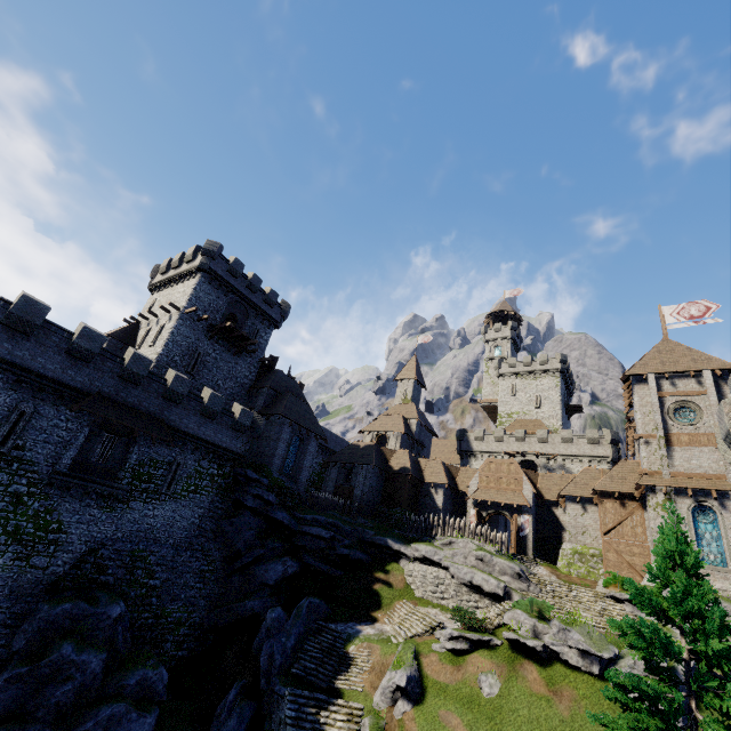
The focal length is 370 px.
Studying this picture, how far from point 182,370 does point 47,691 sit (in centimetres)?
2158

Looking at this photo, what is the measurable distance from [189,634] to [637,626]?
26.3 m

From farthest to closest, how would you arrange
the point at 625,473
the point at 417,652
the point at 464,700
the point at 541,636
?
the point at 625,473 > the point at 417,652 > the point at 541,636 > the point at 464,700

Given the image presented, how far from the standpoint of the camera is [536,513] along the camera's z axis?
3722 cm

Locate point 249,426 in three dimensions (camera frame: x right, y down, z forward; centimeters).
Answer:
(-958, 505, 3019)

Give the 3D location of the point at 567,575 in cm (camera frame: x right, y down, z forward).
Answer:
(1691, 1758, 3066)

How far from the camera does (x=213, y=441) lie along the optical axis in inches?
1096

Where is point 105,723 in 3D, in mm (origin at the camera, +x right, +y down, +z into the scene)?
(-12019, 16563, 16906)

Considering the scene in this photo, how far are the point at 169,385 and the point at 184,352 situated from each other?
28.4ft

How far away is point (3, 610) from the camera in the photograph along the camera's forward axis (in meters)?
18.0

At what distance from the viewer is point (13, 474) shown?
62.2 feet

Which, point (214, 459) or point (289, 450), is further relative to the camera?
point (289, 450)

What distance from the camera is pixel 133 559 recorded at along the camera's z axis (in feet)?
74.7

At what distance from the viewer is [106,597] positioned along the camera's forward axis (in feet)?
65.7

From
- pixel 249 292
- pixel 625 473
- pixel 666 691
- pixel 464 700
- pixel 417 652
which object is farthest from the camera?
pixel 249 292

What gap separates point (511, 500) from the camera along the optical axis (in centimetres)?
3600

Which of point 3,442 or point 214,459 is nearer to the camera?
point 3,442

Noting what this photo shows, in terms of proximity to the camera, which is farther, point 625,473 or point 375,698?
point 625,473

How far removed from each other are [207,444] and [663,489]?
3308cm

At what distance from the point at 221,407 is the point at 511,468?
29170mm

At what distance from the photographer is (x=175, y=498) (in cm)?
2559

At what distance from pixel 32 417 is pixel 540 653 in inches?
1184

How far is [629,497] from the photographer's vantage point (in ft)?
96.2
